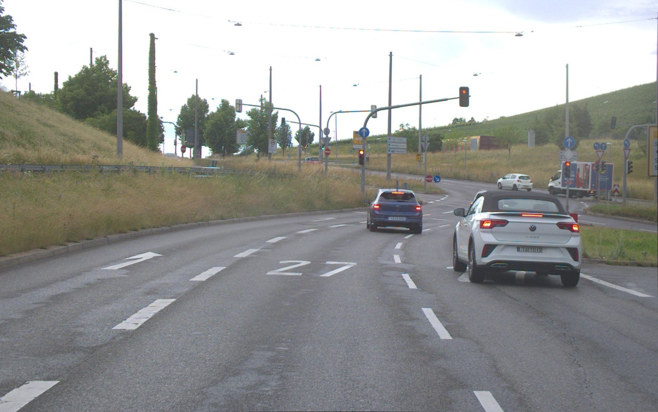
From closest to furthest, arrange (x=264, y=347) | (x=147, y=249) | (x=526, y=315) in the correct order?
(x=264, y=347)
(x=526, y=315)
(x=147, y=249)

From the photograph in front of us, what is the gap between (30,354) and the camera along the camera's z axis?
1048 cm

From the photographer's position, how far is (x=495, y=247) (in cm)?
1840

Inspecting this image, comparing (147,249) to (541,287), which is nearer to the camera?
(541,287)

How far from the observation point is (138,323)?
12.5 meters

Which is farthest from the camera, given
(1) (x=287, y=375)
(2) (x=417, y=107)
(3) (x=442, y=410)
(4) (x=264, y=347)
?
(2) (x=417, y=107)

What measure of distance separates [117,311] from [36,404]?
18.1 feet

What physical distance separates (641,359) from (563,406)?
9.29 feet

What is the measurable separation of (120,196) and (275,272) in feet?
43.4

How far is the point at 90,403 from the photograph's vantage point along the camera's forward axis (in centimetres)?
809

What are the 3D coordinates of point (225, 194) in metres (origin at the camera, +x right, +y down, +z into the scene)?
(-3.72, -0.27, 43.03)

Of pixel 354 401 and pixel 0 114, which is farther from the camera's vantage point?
pixel 0 114

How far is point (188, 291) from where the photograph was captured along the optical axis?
54.8ft

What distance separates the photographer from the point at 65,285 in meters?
16.8

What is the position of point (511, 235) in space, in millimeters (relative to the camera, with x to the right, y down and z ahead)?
(2881, 524, 18327)

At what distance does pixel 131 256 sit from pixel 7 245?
3981 mm

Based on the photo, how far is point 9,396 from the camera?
8.18m

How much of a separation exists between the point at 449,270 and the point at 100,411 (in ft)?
50.9

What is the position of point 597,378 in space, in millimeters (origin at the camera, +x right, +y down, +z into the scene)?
(2251, 1455, 9760)

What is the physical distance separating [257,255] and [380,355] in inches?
555

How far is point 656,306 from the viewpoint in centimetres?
1662

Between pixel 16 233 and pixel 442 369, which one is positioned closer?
pixel 442 369

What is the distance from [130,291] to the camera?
16270 mm
